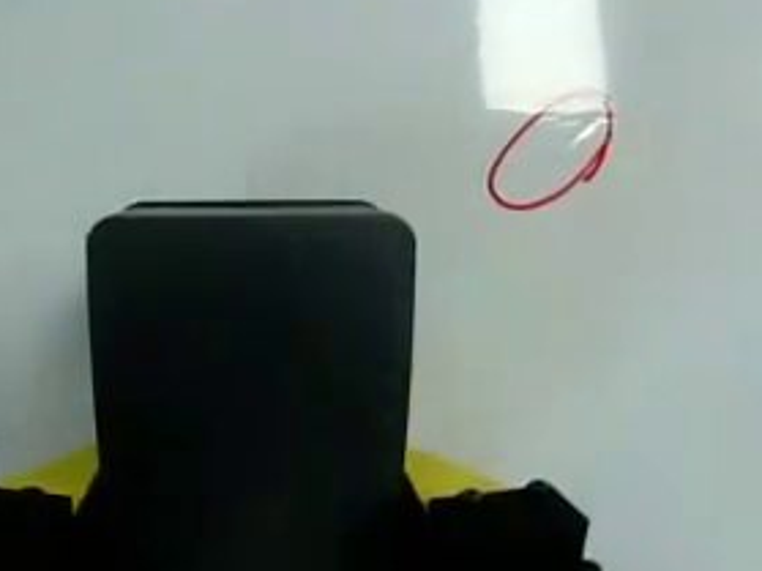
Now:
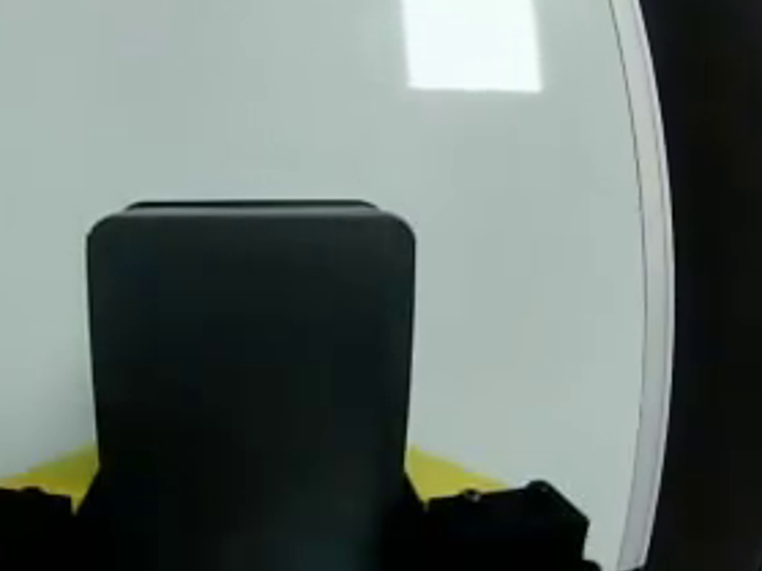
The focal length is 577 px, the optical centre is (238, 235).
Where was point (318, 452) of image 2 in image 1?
moved
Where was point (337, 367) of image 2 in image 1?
moved
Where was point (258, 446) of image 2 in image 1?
moved
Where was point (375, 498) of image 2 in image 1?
on the gripper
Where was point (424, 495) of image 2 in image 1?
on the gripper
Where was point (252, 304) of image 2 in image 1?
moved
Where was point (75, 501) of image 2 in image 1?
on the gripper
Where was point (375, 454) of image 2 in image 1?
on the gripper
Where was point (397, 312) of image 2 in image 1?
on the gripper
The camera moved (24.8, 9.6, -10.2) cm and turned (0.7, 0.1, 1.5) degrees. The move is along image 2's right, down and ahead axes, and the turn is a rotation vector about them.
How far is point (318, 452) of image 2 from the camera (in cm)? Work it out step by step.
Match in image 1: it moved, so can't triangulate
Depth by eye ≈ 8.3 cm
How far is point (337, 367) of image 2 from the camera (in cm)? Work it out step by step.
Match in image 1: it moved, so can't triangulate
Depth by eye ≈ 8.3 cm
